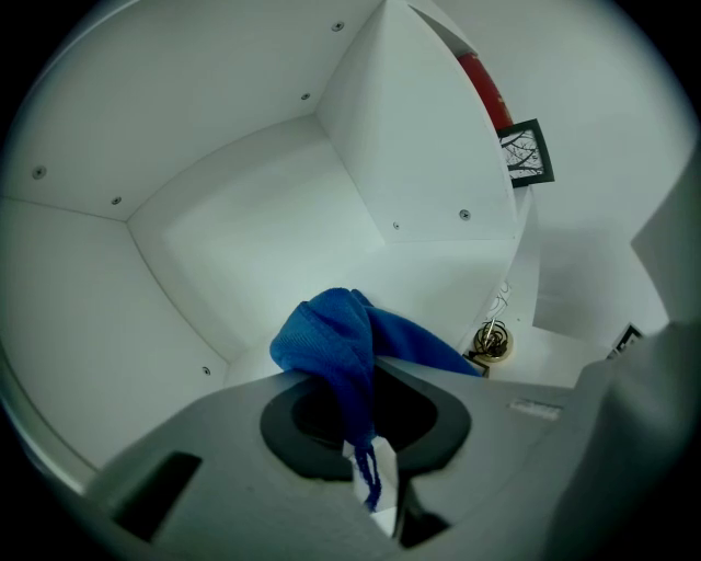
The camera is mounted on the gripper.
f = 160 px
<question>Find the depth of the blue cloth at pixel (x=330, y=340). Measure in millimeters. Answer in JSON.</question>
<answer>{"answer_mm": 89}</answer>
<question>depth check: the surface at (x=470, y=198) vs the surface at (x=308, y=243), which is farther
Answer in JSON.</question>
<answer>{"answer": "surface at (x=308, y=243)"}</answer>
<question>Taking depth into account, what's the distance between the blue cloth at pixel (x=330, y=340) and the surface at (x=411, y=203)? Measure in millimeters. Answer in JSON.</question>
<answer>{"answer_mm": 231}</answer>
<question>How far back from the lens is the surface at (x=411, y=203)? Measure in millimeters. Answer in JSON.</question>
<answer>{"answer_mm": 233}</answer>
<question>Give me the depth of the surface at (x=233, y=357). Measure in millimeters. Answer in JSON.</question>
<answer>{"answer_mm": 246}</answer>
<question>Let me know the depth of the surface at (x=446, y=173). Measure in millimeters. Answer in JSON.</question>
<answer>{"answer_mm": 164}</answer>
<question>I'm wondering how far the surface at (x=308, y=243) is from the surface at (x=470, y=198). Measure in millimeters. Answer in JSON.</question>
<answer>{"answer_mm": 252}</answer>
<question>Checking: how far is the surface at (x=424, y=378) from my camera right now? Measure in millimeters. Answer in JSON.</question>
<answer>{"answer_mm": 72}</answer>
